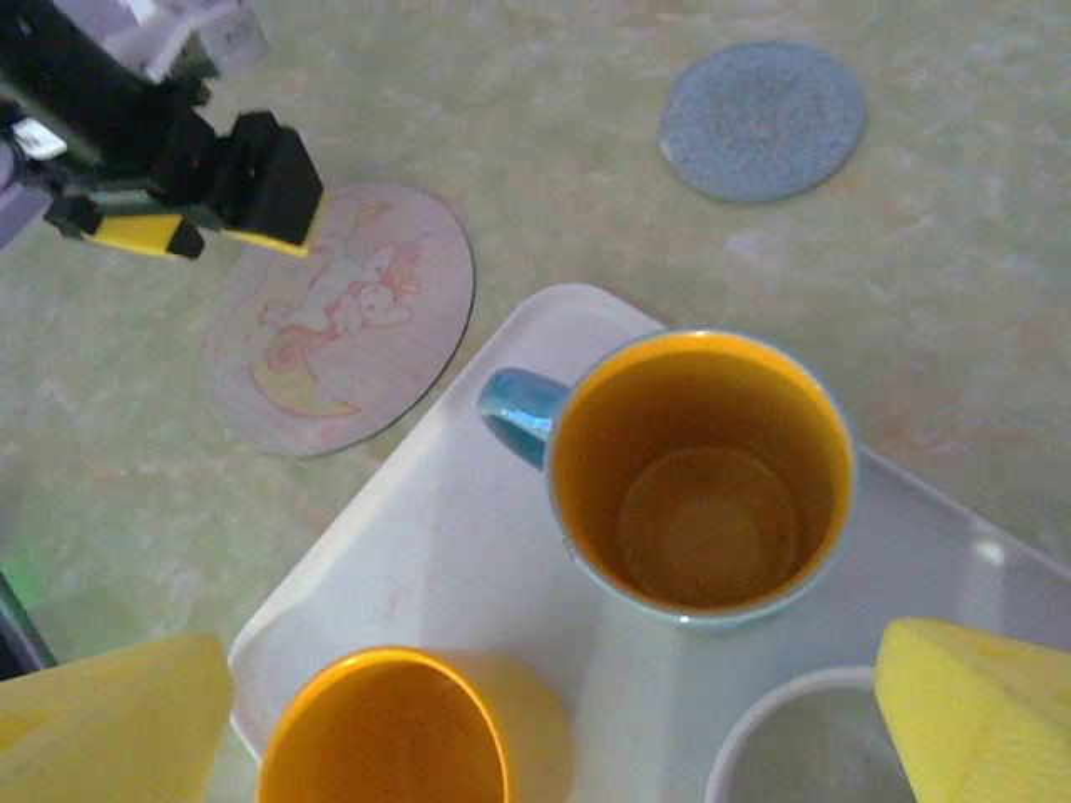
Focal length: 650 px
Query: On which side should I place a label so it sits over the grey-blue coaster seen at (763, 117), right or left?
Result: right
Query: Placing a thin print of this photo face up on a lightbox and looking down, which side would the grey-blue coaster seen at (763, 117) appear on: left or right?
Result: right
